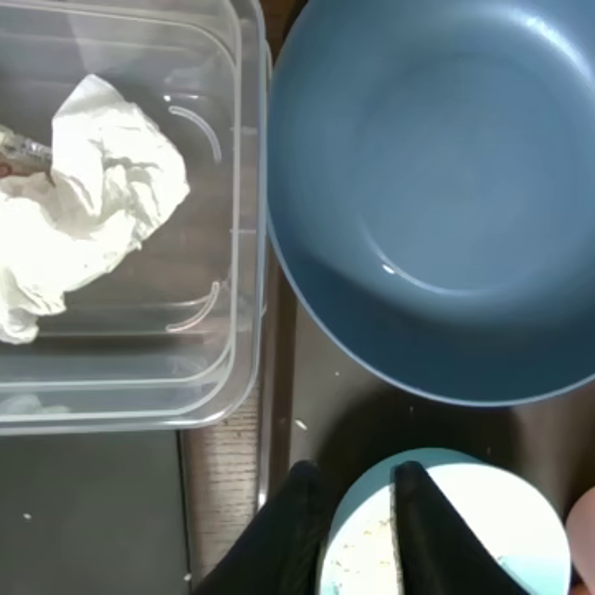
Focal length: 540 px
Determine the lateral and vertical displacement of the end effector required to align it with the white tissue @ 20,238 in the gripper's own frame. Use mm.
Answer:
Needs 113 mm to the left and 10 mm up to point at the white tissue @ 20,238.
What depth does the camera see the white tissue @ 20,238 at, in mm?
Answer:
182 mm.
